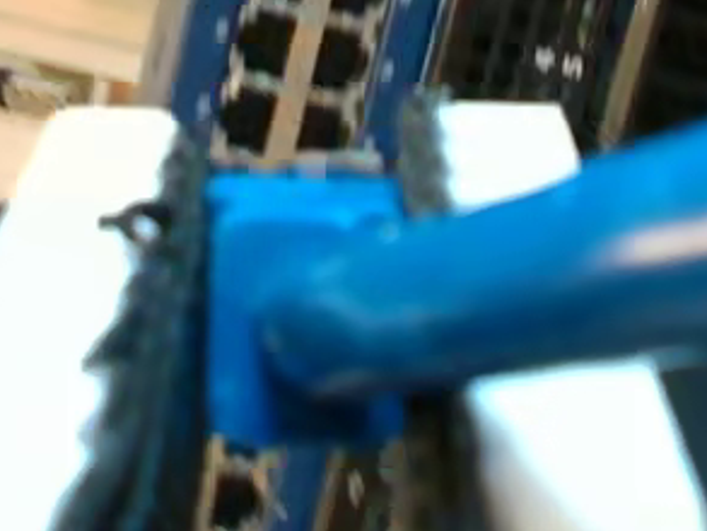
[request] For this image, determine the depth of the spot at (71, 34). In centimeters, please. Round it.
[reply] It's roughly 284 centimeters from the lens.
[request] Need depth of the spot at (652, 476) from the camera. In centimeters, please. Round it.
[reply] 7 centimeters or so.
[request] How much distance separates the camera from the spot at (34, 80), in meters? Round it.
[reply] Around 2.86 meters.
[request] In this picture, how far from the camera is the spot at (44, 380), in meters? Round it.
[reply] 0.07 meters.
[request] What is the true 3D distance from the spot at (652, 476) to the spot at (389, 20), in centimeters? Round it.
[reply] They're about 21 centimeters apart.
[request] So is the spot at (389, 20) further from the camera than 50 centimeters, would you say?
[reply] no
